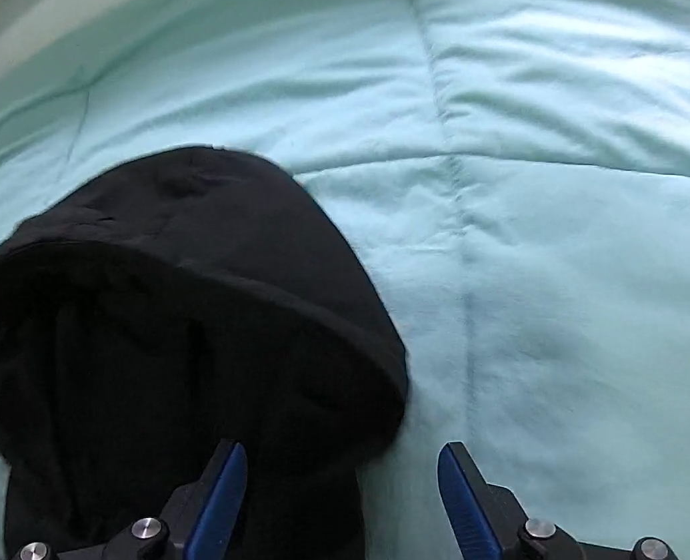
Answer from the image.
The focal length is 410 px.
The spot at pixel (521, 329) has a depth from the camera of 0.201 meters.
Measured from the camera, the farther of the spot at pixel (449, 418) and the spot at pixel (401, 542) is the spot at pixel (449, 418).
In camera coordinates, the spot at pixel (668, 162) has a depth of 0.219 meters.
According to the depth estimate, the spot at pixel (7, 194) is 0.360 meters from the camera.
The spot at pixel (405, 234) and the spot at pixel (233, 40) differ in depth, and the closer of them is the spot at pixel (405, 234).
